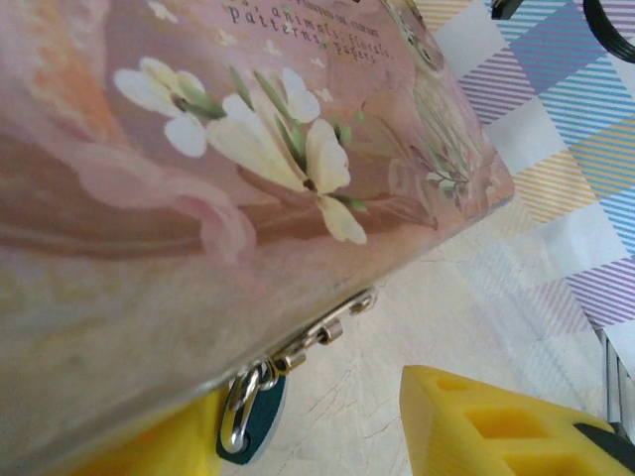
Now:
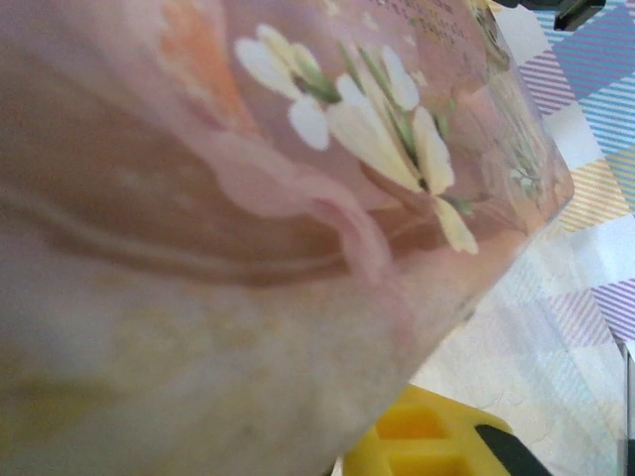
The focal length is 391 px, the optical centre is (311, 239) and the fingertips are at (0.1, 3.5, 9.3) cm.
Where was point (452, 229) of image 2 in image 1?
[337, 222]
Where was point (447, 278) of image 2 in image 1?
[322, 262]
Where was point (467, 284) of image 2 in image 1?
[346, 268]
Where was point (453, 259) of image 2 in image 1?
[333, 247]
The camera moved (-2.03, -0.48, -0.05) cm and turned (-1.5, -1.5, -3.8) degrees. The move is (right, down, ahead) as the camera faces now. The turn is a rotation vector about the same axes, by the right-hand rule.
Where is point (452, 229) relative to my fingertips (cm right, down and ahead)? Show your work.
Same point in image 1: (337, 222)
Lens distortion: small
With the camera's turn undone = (337, 222) rotated by (1.5, 1.5, 3.8) degrees = (349, 214)
Parallax in x = 349 - 452 = -103 px
Pixels from centre = 349 - 311 = 38 px
Depth = (focal length × move right - pixels from centre × move ahead) / parallax = (391 × (-2.03) - 38 × (-0.05)) / (-103) = (-793.73 - (-1.9)) / (-103) = -791.83 / (-103) = 7.7 cm
Right of the camera = (x - centre x) × depth / focal length = (452 - 311) × 7.7 / 391 = 2.8 cm
Down from the camera = (y - centre y) × depth / focal length = (229 - 239) × 7.7 / 391 = -0.2 cm
Offset = (right, down, depth) - fingertips = (2.8, -0.2, 7.7) - (0.1, 3.5, 9.3) = (2.7, -3.7, -1.6) cm
Would closing now pinch that exact spot? no
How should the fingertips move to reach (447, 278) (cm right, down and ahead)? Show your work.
Same point in image 1: (322, 262)
Lens distortion: small
With the camera's turn undone = (322, 262) rotated by (1.5, 1.5, 3.8) degrees = (331, 253)
Parallax in x = 331 - 447 = -116 px
Pixels from centre = 331 - 311 = 20 px
Depth = (focal length × move right - pixels from centre × move ahead) / parallax = (391 × (-2.03) - 20 × (-0.05)) / (-116) = (-793.73 - (-1)) / (-116) = -792.73 / (-116) = 6.8 cm
Right of the camera = (x - centre x) × depth / focal length = (447 - 311) × 6.8 / 391 = 2.4 cm
Down from the camera = (y - centre y) × depth / focal length = (278 - 239) × 6.8 / 391 = 0.7 cm
Offset = (right, down, depth) - fingertips = (2.4, 0.7, 6.8) - (0.1, 3.5, 9.3) = (2.3, -2.8, -2.5) cm
Would closing now pinch that exact spot? no
